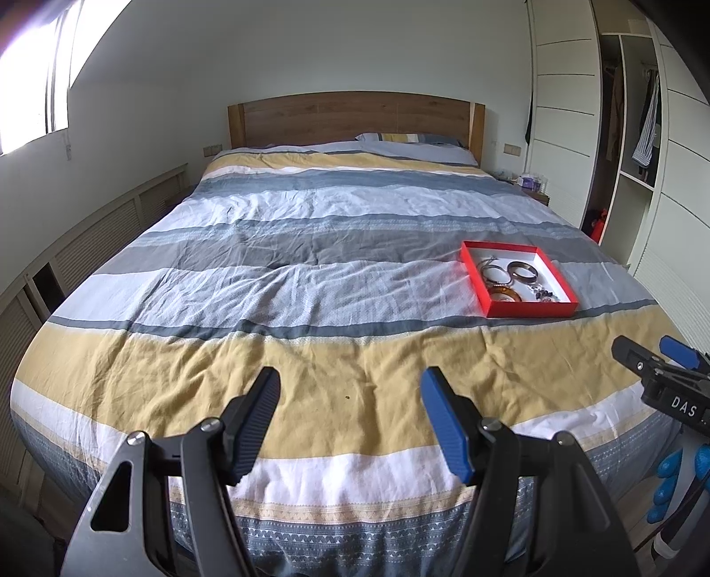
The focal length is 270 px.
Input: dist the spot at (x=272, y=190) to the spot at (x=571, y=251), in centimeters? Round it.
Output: 111 cm
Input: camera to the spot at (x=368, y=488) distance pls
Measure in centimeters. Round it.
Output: 21 cm
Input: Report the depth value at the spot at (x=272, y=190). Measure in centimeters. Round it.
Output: 103 cm
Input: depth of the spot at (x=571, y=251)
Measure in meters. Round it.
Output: 0.60 m
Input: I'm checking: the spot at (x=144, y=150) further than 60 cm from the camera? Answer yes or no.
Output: yes
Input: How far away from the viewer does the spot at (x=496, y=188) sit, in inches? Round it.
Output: 43 in
